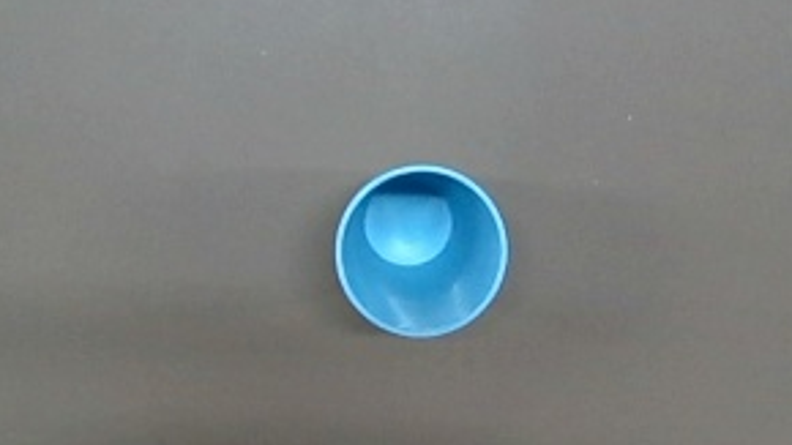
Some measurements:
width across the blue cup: 8.8 centimeters.
